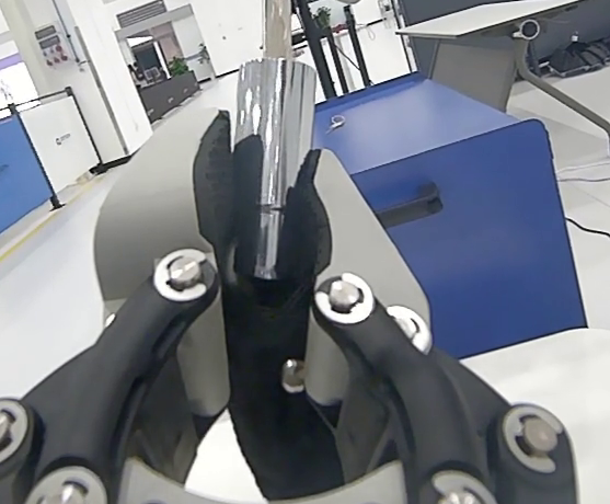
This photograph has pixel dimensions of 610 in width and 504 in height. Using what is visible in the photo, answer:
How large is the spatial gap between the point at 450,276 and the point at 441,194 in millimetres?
99

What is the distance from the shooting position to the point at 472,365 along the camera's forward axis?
600mm

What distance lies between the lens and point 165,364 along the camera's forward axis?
3.34 inches

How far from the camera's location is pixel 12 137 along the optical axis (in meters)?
4.588

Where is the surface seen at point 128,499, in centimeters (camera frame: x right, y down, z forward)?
(-2.2, 3.0, 6.8)

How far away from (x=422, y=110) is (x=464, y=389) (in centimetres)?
78.7

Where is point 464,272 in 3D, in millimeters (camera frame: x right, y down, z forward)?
(185, 22, 633)

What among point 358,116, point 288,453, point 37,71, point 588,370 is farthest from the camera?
point 37,71

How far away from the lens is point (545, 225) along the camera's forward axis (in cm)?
61.4

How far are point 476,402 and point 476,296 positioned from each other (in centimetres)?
58.6

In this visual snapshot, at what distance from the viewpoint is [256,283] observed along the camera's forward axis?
0.113m

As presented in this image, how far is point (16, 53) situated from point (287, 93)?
700.9 cm

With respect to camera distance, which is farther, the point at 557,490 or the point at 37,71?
the point at 37,71

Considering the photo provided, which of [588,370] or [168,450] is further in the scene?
[588,370]

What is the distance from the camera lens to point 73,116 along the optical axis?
221.01 inches

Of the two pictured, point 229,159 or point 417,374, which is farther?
point 229,159

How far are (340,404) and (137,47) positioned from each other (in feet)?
25.968

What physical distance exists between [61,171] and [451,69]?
4262mm

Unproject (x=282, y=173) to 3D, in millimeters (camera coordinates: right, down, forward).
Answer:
(-5, -17, 116)

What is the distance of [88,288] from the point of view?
2928 millimetres

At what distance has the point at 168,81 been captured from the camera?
7.169 m

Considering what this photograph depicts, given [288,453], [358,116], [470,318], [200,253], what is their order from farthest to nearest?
[358,116], [470,318], [288,453], [200,253]

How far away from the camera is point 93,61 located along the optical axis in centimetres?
537.8
